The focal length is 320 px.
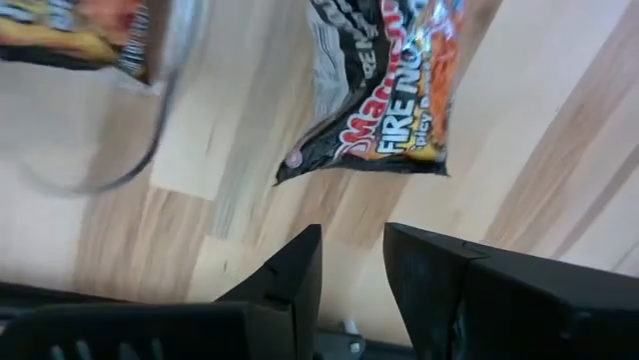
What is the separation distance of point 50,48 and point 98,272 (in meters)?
0.161

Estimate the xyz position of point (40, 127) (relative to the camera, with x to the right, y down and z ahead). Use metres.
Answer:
(-0.166, -0.033, 0.188)

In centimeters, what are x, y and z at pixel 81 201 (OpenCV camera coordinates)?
(-15.8, 1.2, 20.9)

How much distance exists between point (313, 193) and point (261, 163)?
4.3cm

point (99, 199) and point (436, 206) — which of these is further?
point (436, 206)

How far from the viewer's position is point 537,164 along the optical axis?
25.2cm

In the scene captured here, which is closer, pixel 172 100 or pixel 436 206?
pixel 172 100

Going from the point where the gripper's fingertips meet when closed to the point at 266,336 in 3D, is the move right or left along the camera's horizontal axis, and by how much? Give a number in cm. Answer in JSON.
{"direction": "left", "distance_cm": 1.7}

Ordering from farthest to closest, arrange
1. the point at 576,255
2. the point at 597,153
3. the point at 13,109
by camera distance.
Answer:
1. the point at 576,255
2. the point at 597,153
3. the point at 13,109

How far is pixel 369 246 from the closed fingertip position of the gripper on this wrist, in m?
0.156

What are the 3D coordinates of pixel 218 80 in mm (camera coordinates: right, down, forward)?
(-63, -62, 193)

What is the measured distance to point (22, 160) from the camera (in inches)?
7.63

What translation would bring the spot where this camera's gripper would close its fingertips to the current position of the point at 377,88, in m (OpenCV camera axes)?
(0.015, -0.063, 0.039)

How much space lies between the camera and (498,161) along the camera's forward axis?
0.245 meters

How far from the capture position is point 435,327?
68 mm

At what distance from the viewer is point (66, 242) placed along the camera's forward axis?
21.9 cm

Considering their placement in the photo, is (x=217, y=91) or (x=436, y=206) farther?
(x=436, y=206)

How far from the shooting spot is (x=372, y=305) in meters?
0.287

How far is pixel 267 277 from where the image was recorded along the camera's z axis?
68 millimetres

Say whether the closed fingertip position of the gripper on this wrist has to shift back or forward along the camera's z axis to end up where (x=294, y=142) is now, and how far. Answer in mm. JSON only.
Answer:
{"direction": "forward", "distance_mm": 106}

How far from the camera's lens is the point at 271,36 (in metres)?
0.188

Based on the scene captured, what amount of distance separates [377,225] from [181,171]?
0.148 meters

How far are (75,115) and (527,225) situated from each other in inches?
13.49

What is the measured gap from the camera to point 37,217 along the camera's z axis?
20.9 centimetres

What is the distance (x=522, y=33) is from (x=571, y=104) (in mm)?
71

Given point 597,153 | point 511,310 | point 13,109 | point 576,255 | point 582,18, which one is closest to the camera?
point 511,310

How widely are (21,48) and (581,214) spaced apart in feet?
1.285
